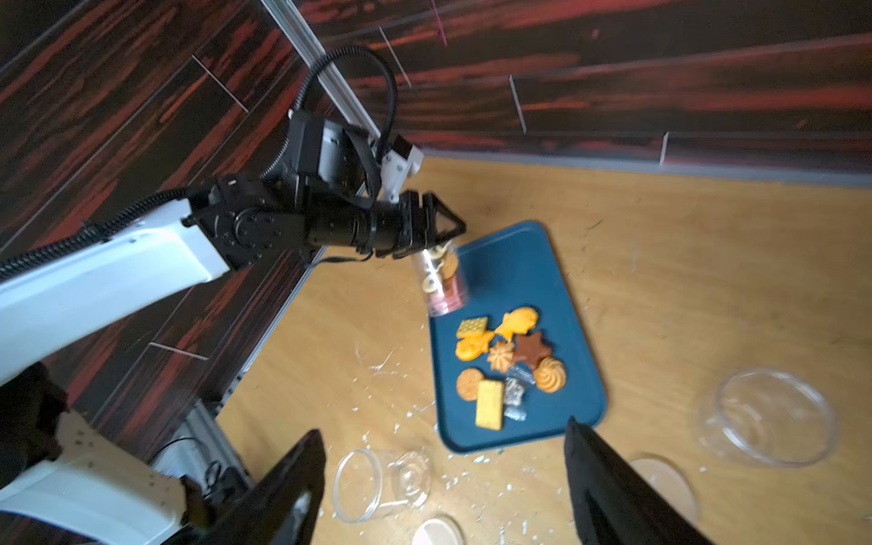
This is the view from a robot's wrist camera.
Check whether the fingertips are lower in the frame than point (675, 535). No.
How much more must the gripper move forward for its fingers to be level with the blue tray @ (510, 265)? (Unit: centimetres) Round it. About 40cm along the axis.
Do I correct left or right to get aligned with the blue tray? Pretty sure it's right.
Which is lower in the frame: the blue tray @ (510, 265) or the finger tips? The finger tips are lower in the frame.
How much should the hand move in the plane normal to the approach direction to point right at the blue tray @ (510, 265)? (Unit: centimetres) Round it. The gripper should go 11cm to the right and 13cm down.
